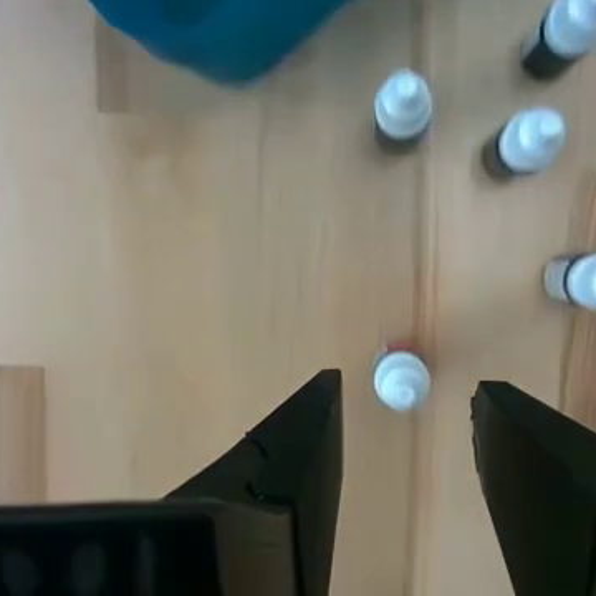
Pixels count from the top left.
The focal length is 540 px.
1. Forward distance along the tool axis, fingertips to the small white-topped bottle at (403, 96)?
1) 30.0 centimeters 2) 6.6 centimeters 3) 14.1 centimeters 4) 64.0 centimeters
2)
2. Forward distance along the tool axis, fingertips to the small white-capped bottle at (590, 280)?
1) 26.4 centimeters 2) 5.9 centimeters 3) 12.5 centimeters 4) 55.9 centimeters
2)
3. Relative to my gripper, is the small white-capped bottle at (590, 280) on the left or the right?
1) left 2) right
2)
